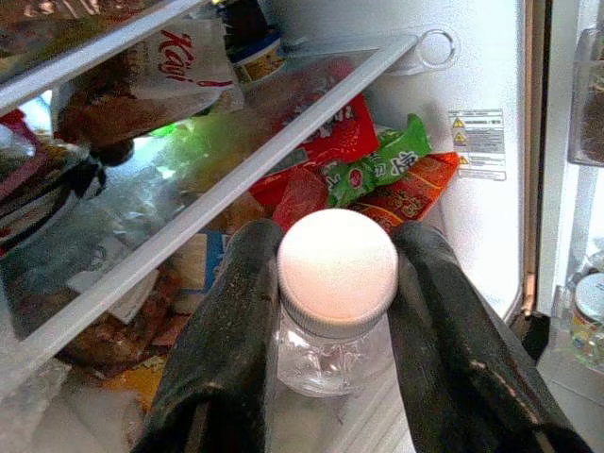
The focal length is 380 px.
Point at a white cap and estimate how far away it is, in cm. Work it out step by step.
Location: (336, 259)
Edges: (337, 209), (337, 338)
Span in pixels = 338 - 209 = 129 px
True span ≈ 2.9 cm
Distance = focal length * true span / span in pixels = 380 * 2.9 / 129 = 8.5 cm
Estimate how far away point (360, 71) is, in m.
0.436
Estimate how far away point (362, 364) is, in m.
0.115
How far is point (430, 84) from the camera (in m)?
0.487
